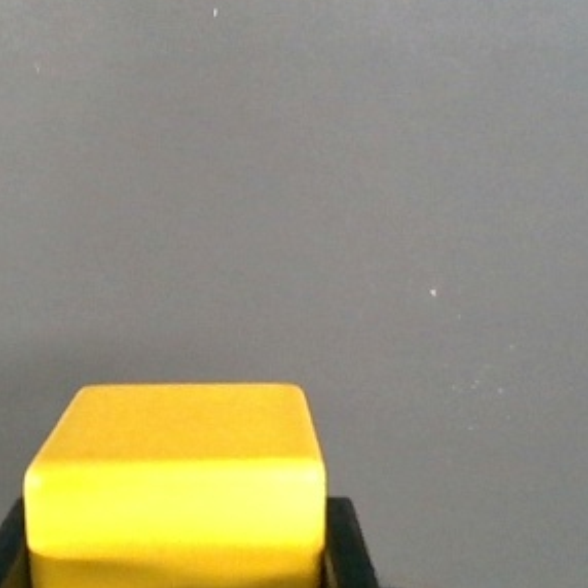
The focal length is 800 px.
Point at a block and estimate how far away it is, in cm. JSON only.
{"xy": [173, 535], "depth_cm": 12.7}
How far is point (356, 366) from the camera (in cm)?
55.3
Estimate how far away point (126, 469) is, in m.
0.128
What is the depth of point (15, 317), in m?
0.557
